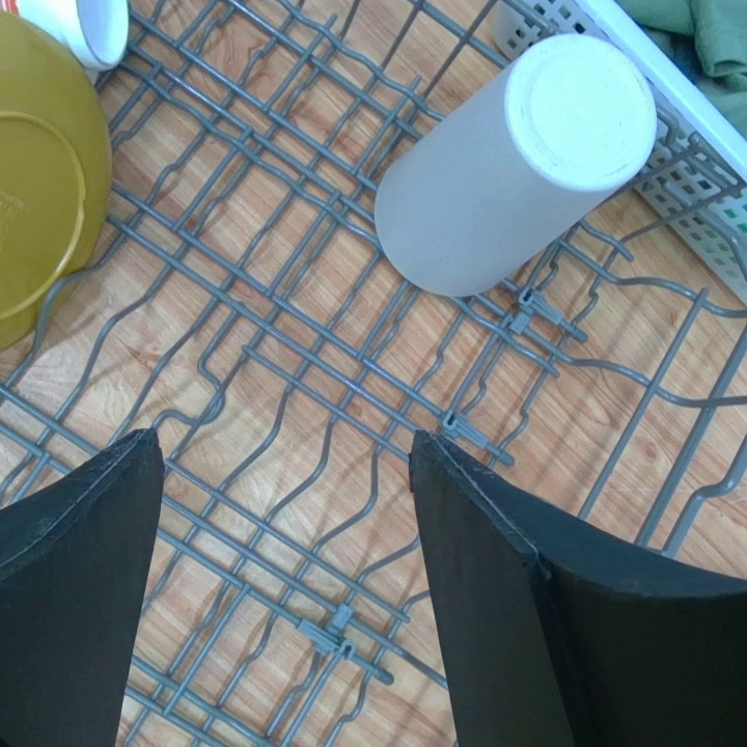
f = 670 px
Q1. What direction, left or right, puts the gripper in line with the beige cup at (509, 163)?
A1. right

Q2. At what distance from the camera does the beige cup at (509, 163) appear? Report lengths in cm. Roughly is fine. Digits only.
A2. 25

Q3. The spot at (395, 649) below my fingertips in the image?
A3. yes

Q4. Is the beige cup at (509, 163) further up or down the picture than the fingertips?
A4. up

